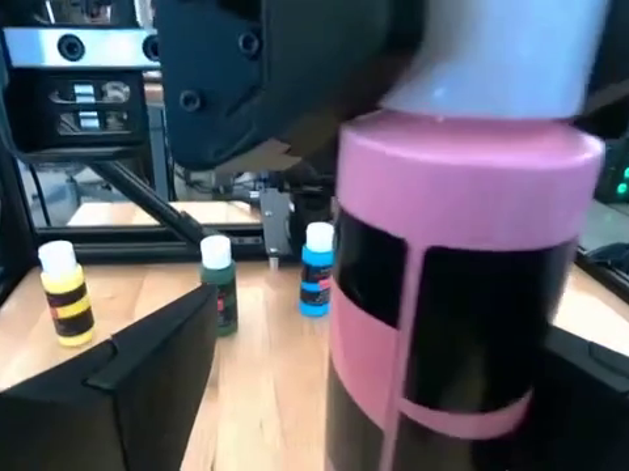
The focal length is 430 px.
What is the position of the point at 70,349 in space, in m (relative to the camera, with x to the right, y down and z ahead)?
(-0.230, 0.108, 0.391)

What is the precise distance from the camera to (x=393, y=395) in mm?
63

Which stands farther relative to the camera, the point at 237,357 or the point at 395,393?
the point at 237,357

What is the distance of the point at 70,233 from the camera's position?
1.768ft

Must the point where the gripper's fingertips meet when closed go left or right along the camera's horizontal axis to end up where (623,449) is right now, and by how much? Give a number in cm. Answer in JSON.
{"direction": "right", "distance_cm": 3.5}

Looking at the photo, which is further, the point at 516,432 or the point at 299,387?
the point at 299,387

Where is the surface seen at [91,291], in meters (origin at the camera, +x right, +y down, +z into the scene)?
(-0.253, 0.063, 0.472)

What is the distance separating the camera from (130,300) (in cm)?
46.2

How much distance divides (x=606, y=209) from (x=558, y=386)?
139.45 inches

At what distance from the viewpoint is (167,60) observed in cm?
9.4

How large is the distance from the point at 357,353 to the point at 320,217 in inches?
18.25

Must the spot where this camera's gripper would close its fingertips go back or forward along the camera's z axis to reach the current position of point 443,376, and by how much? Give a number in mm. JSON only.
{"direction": "back", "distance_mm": 51}

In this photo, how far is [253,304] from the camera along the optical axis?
1.550 feet

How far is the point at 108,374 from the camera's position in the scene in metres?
0.061

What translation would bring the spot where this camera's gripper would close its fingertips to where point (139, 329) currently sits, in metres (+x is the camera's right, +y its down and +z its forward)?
(-0.039, -0.001, -0.033)

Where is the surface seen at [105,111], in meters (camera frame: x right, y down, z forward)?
(-0.060, -0.035, 0.119)

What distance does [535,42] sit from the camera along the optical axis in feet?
0.146

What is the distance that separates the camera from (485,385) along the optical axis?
5.9cm

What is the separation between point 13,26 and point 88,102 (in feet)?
0.078

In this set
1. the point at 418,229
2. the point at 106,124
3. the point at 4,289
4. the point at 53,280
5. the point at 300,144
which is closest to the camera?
the point at 418,229

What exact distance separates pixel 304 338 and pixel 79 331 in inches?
8.44

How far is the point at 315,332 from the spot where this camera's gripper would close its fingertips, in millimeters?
338

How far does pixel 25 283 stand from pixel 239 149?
1.678ft

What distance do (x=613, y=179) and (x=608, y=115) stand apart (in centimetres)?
363.6

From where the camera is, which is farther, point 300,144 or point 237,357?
point 237,357

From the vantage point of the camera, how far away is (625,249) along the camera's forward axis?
1.871 ft

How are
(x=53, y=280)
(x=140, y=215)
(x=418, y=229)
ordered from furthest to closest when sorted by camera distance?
(x=140, y=215) > (x=53, y=280) > (x=418, y=229)
